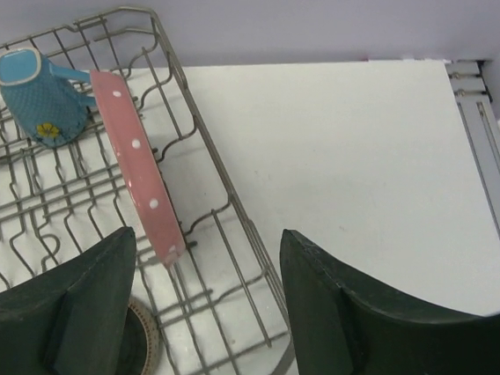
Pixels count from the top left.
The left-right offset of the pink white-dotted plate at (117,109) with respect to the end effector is 0.070 metres to the left.
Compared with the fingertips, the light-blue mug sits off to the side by 0.184 metres to the left.
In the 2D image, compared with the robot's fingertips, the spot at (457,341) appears lower.
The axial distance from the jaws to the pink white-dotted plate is 0.149 metres.
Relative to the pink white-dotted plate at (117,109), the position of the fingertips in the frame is lower.
